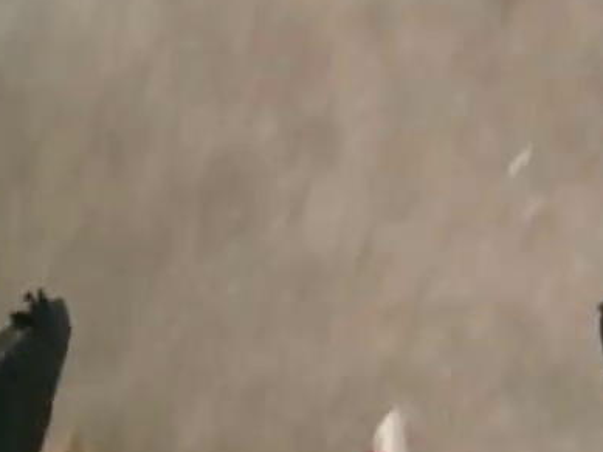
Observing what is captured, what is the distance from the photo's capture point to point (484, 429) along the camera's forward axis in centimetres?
47.9

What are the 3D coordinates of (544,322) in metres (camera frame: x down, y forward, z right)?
(0.052, 0.535, 0.171)

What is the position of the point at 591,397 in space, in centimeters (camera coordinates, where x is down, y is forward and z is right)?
(8.9, 52.1, 19.9)

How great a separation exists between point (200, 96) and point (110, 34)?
0.215 feet

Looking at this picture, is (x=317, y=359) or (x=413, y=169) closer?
(x=317, y=359)

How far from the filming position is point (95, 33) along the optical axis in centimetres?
50.1

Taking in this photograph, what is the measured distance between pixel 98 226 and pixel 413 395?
207 mm

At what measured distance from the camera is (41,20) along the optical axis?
1.609 ft

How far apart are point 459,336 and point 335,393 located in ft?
0.330

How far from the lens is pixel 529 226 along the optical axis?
57.0 centimetres

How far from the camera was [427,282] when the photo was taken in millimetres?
513

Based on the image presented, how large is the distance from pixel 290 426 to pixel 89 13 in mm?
245

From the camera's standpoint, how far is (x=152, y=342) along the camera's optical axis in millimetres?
424

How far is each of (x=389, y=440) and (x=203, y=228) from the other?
5.85 inches

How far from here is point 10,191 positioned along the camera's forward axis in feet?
1.418

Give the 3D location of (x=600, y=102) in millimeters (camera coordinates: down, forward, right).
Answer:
(-77, 664, 254)

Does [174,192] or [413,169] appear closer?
[174,192]

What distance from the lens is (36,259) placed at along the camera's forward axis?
419 mm

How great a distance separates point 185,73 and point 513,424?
278mm

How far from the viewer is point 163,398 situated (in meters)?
0.412
